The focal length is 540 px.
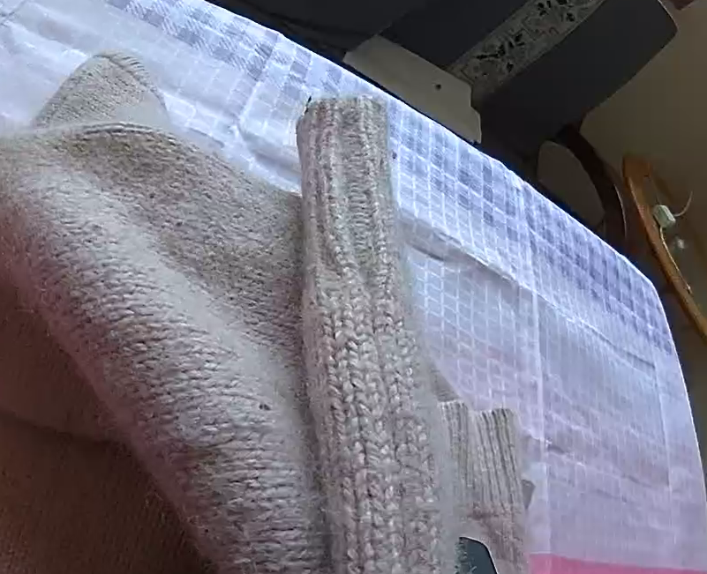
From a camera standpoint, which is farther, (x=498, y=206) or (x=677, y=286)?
(x=677, y=286)

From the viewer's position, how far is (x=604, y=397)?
41.6 cm

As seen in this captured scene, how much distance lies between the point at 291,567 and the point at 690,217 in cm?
192.0

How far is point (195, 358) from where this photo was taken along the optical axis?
70 millimetres

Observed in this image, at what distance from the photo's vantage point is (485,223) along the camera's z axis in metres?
0.411

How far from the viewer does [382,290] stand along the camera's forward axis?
0.083 meters

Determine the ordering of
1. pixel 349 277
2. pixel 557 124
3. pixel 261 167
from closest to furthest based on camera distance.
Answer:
pixel 349 277 < pixel 261 167 < pixel 557 124

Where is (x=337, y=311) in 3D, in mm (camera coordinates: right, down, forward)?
(-2, 4, 80)

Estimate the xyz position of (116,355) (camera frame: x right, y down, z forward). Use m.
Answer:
(-0.032, 0.009, 0.068)

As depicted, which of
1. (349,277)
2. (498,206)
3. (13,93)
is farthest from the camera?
(498,206)

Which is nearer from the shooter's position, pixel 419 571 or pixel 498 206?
pixel 419 571

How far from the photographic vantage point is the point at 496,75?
3.712 feet

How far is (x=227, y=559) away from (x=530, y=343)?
1.136 feet

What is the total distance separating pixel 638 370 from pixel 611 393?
0.082m

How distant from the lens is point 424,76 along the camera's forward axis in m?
1.086

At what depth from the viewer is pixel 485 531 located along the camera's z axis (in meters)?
0.241

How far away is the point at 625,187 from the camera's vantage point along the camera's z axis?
1094mm

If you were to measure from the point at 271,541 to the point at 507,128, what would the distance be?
4.282ft

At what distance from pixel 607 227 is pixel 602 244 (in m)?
0.604

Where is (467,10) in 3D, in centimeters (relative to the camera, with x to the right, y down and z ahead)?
(23.2, -58.3, 100.8)

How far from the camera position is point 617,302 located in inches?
20.27

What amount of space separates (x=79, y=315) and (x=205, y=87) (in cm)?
26.2
